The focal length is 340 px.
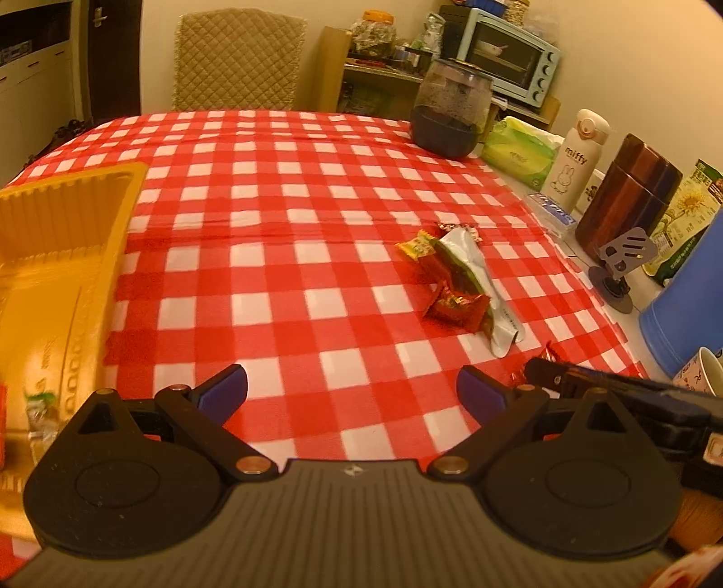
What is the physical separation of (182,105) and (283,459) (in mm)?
1160

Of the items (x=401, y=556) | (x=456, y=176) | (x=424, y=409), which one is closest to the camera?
(x=401, y=556)

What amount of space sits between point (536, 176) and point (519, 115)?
0.883 m

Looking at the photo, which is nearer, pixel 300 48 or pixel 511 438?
pixel 511 438

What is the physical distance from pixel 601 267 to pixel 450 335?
334mm

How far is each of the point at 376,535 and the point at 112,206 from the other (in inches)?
11.72

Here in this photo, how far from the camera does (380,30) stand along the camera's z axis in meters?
0.937

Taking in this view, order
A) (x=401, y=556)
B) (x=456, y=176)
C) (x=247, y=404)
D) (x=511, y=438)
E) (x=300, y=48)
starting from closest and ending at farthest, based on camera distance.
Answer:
(x=401, y=556) → (x=511, y=438) → (x=247, y=404) → (x=456, y=176) → (x=300, y=48)

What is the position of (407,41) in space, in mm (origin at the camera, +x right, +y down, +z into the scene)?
(229, -1013, 1120)

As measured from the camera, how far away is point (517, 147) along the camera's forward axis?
1.764 feet

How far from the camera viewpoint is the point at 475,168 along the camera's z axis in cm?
52.5

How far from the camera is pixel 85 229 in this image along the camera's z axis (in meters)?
0.226

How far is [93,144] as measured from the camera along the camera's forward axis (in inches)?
14.83

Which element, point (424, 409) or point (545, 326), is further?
point (545, 326)

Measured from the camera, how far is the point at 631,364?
0.878ft

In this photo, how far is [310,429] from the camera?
0.183m

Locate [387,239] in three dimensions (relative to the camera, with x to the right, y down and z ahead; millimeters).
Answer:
(34, -44, 323)

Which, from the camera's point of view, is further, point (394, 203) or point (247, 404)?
point (394, 203)

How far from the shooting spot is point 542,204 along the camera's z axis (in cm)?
42.4

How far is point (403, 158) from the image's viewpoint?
1.571 feet

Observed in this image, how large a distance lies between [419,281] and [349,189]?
0.508ft

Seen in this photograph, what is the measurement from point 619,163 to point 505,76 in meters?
0.962

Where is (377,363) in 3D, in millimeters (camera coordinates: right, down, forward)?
(17, 53, 225)
